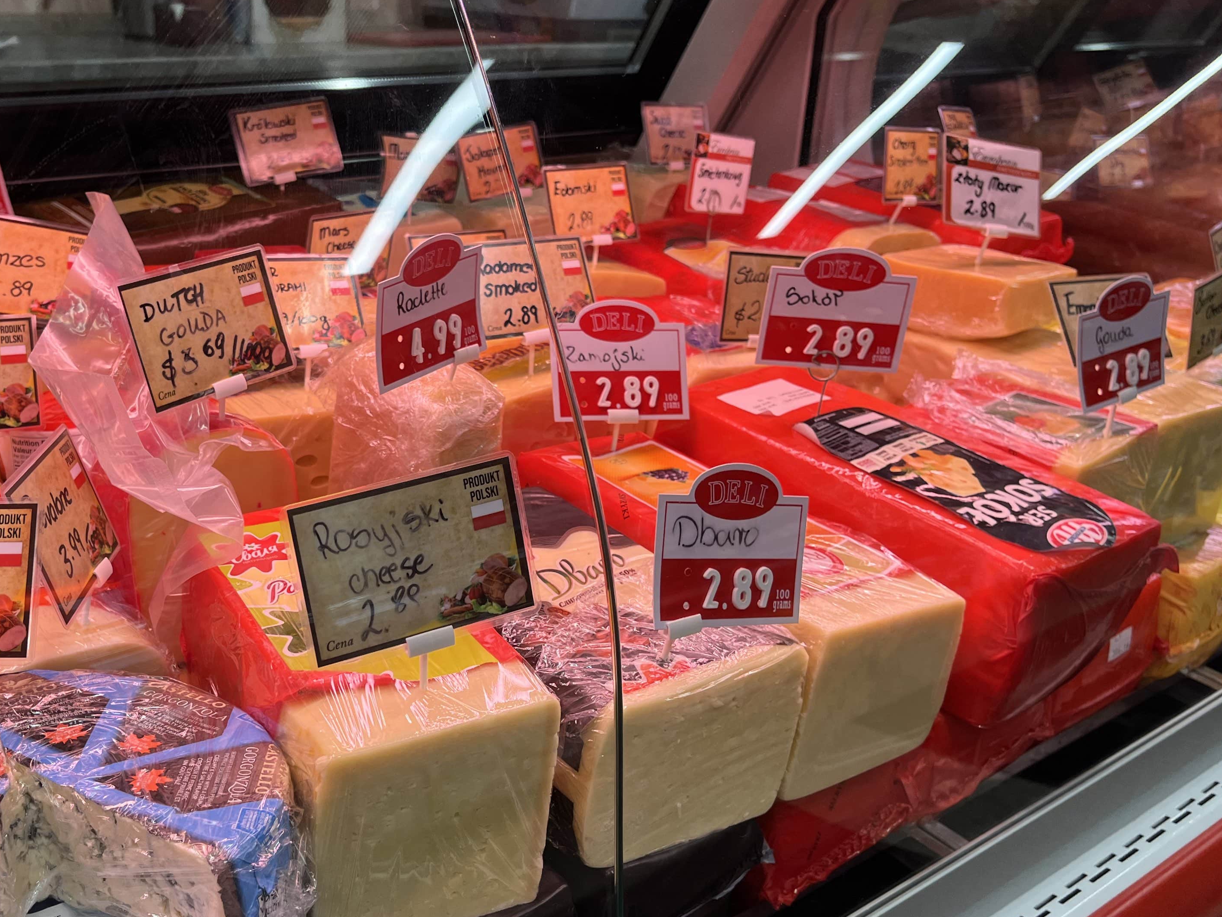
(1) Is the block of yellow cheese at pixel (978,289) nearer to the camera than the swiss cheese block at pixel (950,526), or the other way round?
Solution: The swiss cheese block
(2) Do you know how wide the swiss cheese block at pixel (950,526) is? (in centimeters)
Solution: Around 12.6cm
